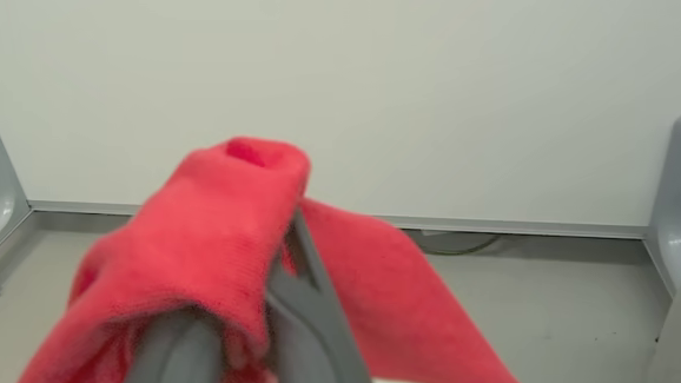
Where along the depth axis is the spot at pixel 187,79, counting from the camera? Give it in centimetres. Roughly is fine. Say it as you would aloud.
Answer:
Seventy-three centimetres.
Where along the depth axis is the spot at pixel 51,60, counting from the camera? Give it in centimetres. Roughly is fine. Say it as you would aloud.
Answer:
Seventy-four centimetres.
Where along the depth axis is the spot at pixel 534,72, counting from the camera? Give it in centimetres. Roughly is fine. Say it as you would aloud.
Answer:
Sixty-eight centimetres.
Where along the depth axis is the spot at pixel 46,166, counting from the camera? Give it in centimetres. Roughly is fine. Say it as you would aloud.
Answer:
Eighty-six centimetres.
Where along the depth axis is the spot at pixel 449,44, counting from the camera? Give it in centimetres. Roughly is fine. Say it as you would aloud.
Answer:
Sixty-seven centimetres.
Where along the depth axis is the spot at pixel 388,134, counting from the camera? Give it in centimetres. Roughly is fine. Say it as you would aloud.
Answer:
Seventy-four centimetres.
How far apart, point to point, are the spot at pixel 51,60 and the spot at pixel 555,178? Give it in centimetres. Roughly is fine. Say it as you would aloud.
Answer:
Sixty-eight centimetres.
